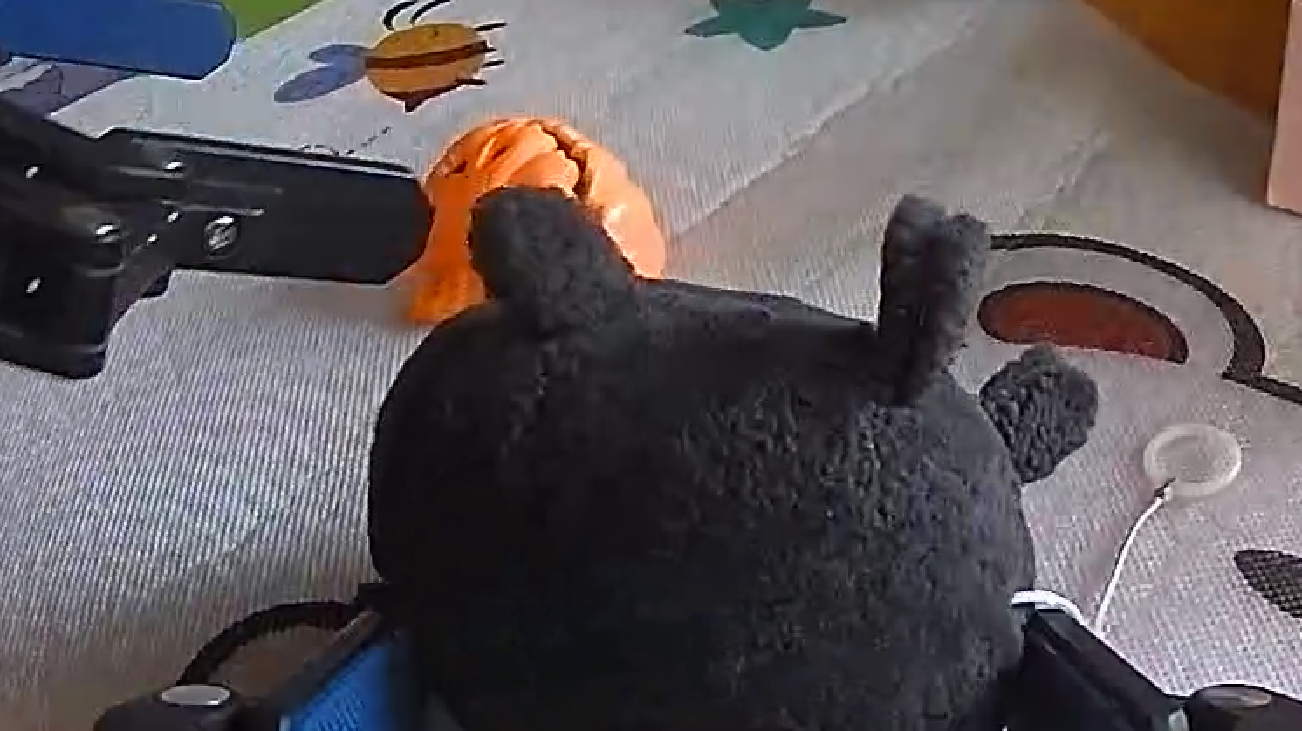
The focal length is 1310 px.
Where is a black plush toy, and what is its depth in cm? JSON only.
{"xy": [697, 550], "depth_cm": 11.2}
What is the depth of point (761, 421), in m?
0.114
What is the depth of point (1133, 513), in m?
0.211
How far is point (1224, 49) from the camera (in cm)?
34.6
